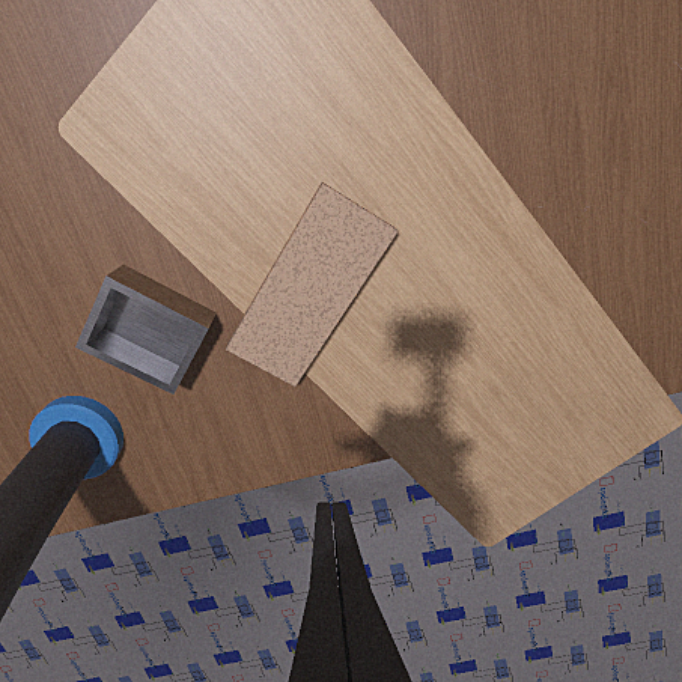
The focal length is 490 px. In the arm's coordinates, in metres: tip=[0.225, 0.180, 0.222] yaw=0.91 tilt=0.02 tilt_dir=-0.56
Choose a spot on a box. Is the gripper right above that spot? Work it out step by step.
Box: at (310, 285)
Where the gripper would land: (311, 286)
Offset right in the picture: about -0.001 m
Offset up in the picture: about 0.001 m
Picture right, in the arm's axes = (cos(yaw), sin(yaw)) = (cos(0.91), sin(0.91)) = (0.614, 0.790)
Picture up, in the arm's axes = (-sin(yaw), cos(yaw)) = (-0.790, 0.614)
Move = offset right * picture right + offset up * picture up = -0.001 * (0.614, 0.790) + 0.001 * (-0.790, 0.614) = (-0.001, 0.000) m
Target = tip + move = (0.225, 0.180) + (-0.001, 0.000) = (0.224, 0.180) m
Length of the move = sqrt((-0.001)^2 + 0.000^2) = 0.001 m
Lined up (within 0.02 m)? 0.001 < 0.02, so yes
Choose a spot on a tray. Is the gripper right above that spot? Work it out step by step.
Tray: at (145, 328)
Where the gripper would land: (311, 286)
Offset right in the picture: about -0.158 m
Offset up in the picture: about -0.047 m
Picture right, in the arm's axes = (cos(yaw), sin(yaw)) = (cos(0.91), sin(0.91)) = (0.614, 0.790)
Picture up, in the arm's axes = (-sin(yaw), cos(yaw)) = (-0.790, 0.614)
Move = offset right * picture right + offset up * picture up = -0.158 * (0.614, 0.790) + (-0.047) * (-0.790, 0.614) = (-0.060, -0.154) m
Target = tip + move = (0.225, 0.180) + (-0.060, -0.154) = (0.165, 0.026) m
Length of the move = sqrt((-0.060)^2 + (-0.154)^2) = 0.165 m
Lined up (within 0.02 m)? 0.165 >= 0.02, so no
